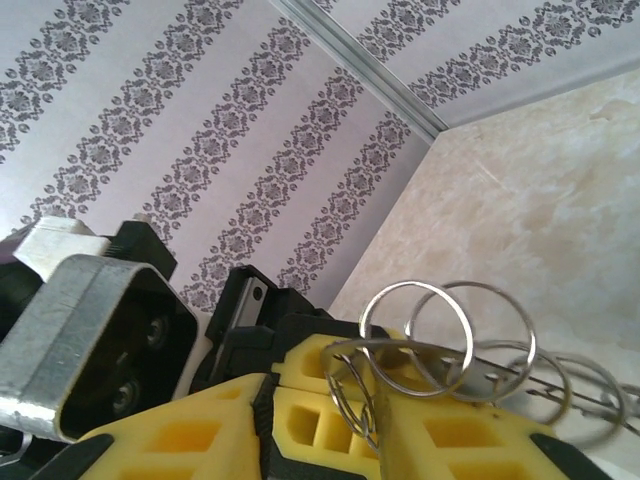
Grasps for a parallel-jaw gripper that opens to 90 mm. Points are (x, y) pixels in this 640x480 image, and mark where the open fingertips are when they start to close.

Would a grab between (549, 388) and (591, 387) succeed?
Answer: Yes

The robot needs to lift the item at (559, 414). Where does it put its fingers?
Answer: [[547, 394], [592, 397]]

